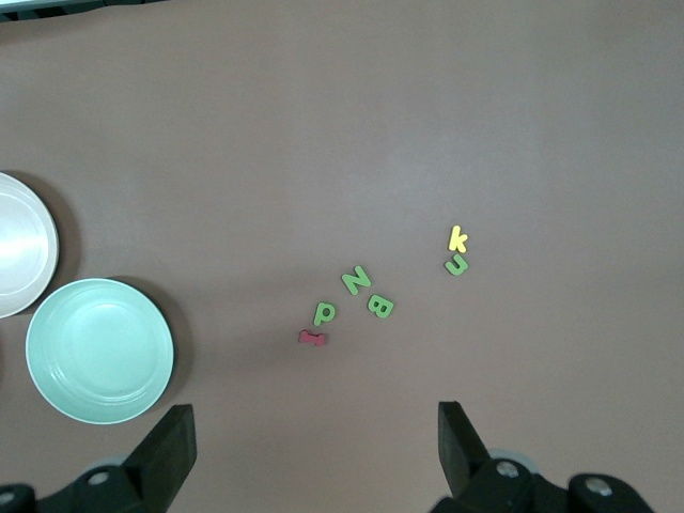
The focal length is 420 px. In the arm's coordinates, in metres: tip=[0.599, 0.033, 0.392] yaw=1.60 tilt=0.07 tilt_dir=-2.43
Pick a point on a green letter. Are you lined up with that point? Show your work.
Green letter: pixel (381, 307)
Going straight down, the gripper lands at: (346, 284)
Offset right in the image ≈ 0.045 m
Offset up in the image ≈ -0.032 m
Image right, in the arm's axes = (cos(yaw), sin(yaw)) = (cos(1.60), sin(1.60)) = (-0.029, 1.000)
Image up, in the arm's axes = (-sin(yaw), cos(yaw)) = (-1.000, -0.029)
Move = offset right · image right + offset up · image up = 0.045 · (-0.029, 1.000) + (-0.032) · (-1.000, -0.029) = (0.031, 0.046) m
Target = tip + move = (0.599, 0.033) + (0.031, 0.046) = (0.630, 0.079) m
Length of the move = √(0.031² + 0.046²) = 0.055 m
Lined up (within 0.02 m)? 0.055 ≥ 0.02, so no
